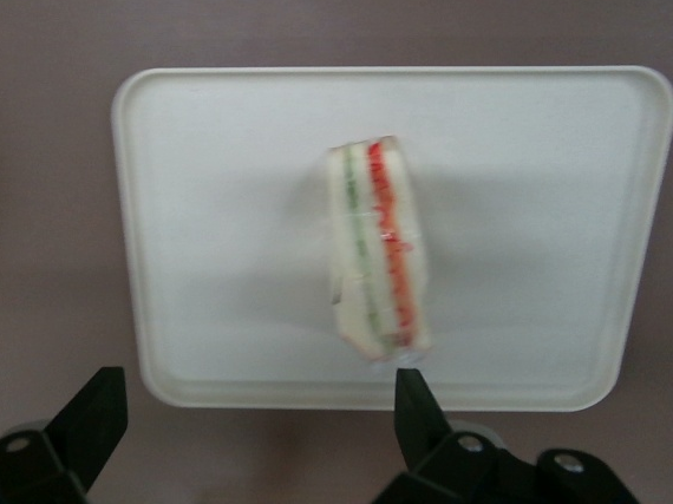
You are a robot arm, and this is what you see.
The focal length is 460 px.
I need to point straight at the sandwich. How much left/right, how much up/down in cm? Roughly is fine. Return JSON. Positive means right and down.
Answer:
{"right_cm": 6, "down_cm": -2}
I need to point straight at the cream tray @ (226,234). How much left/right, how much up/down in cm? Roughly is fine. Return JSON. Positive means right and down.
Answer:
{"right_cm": -4, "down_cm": -2}
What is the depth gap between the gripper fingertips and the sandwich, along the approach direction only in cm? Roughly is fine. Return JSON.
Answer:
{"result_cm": 10}
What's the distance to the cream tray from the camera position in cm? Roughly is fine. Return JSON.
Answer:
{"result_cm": 35}
